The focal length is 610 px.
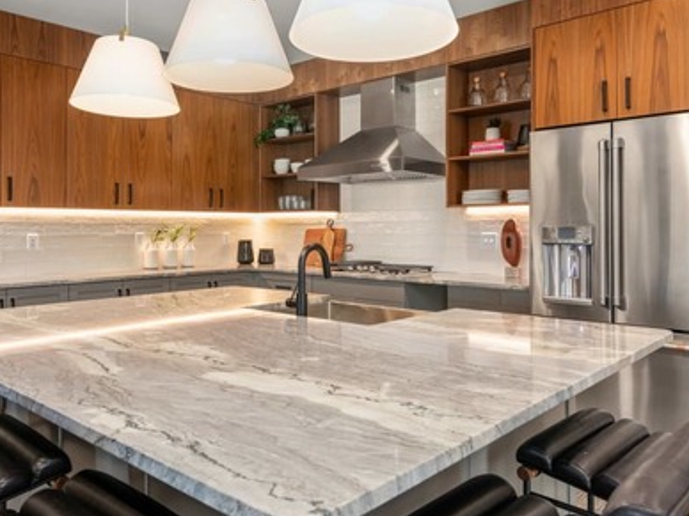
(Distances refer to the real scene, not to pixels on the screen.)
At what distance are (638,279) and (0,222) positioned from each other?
410 cm

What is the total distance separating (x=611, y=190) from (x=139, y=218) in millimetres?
3614

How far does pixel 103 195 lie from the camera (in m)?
4.56

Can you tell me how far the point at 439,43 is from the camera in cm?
177

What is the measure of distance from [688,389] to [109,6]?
4.01 metres

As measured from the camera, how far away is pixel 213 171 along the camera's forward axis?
5.32 meters

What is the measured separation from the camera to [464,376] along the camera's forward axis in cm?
144

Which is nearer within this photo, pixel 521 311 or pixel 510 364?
pixel 510 364

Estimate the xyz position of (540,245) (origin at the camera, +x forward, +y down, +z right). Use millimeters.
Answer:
(3636, -79, 1113)

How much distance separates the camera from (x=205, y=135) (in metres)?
5.25

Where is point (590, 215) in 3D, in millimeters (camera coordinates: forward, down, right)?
(3428, -237, 1312)

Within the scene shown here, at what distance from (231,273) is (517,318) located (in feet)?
10.8

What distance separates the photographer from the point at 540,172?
363 cm

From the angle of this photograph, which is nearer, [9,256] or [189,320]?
[189,320]

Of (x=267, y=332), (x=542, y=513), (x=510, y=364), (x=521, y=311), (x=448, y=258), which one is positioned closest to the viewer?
(x=542, y=513)

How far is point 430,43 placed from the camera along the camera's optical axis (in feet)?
5.83

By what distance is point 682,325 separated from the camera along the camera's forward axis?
316 cm

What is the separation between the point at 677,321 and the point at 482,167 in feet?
5.98

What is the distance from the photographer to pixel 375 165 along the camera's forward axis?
4300 mm

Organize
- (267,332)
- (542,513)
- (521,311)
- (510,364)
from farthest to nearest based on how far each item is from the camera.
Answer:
1. (521,311)
2. (267,332)
3. (510,364)
4. (542,513)

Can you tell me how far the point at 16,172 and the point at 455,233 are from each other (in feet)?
10.5

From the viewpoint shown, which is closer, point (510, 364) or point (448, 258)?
point (510, 364)

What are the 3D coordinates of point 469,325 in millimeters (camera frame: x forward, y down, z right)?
(2148, 224, 418)
